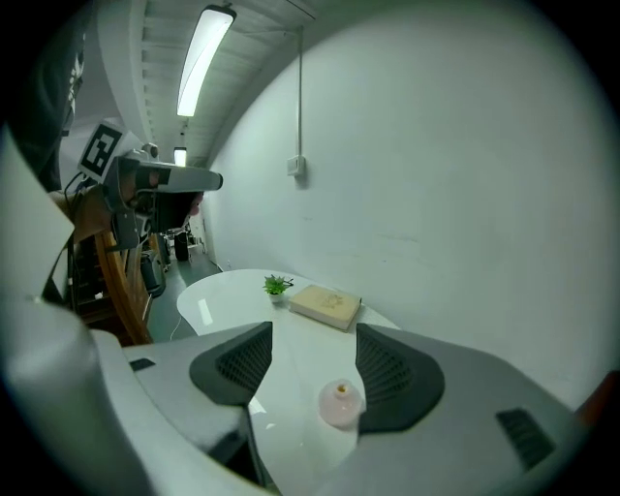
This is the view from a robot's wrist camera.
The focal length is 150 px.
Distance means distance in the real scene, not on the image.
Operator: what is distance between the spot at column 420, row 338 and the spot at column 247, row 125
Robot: Approximately 1.664 m
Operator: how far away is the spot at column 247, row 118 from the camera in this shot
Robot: Approximately 1.032 m
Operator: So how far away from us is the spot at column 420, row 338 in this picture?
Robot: Approximately 0.067 m
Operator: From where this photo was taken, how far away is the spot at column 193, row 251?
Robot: Approximately 4.260 m
